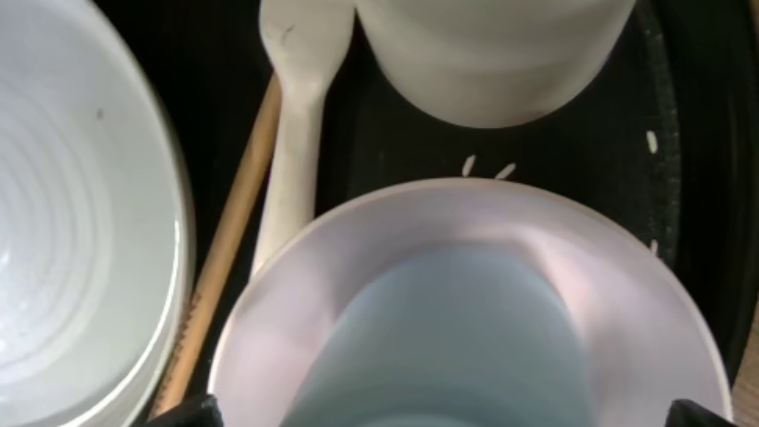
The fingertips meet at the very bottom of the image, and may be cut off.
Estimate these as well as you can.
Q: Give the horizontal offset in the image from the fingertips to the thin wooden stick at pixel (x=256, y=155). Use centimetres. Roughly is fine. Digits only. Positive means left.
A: +6
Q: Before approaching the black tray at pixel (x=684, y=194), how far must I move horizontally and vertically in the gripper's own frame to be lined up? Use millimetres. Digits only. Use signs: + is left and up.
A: -72, +20
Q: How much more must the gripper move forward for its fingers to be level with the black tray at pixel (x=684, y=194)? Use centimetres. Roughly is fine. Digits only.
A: 7
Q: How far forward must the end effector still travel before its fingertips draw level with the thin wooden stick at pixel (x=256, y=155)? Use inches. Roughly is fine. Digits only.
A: 3
